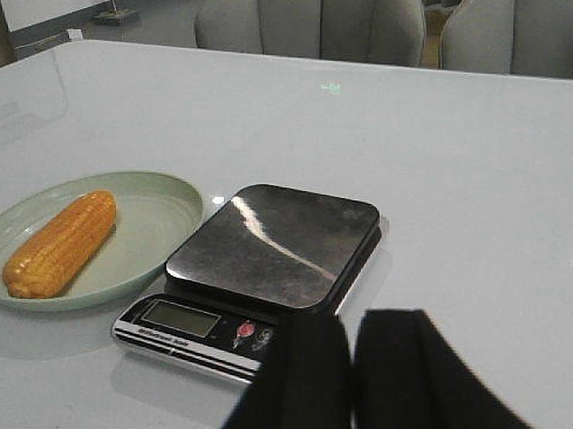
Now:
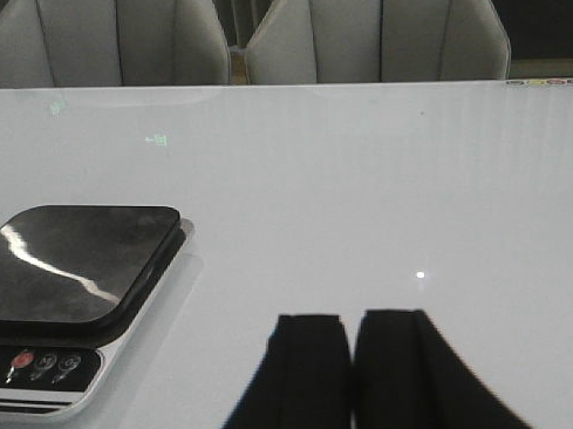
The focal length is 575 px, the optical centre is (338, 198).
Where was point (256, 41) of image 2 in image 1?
[454, 20]
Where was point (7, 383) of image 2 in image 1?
[234, 349]
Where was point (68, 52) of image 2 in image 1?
[276, 16]
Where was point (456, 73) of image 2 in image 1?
out of view
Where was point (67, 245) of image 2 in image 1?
[282, 228]
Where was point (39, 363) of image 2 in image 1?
[259, 336]
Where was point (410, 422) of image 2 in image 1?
on the gripper
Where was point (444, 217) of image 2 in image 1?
out of view
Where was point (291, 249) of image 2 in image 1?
[477, 261]
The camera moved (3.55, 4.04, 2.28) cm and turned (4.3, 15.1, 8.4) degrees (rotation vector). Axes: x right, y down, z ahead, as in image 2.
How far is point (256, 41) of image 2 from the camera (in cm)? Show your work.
Match in image 1: (454, 20)
Lens distortion: small
With the camera's turn undone = (454, 20) rotated by (-4.3, -15.1, -8.4) degrees = (277, 65)
Shift in y = 65 − 41 = 24 px
Pixels from centre = 65 − 198 = -133 px
Depth = (focal length × move down − pixels from centre × move ahead) / shift = (575 × 4.04 − (-133) × 2.28) / 24 = (2323 − (-303.24)) / 24 = 2626.24 / 24 = 109.4 cm
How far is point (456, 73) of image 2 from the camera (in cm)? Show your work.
Match in image 1: out of view, so can't triangulate
Depth ≈ 107.8 cm
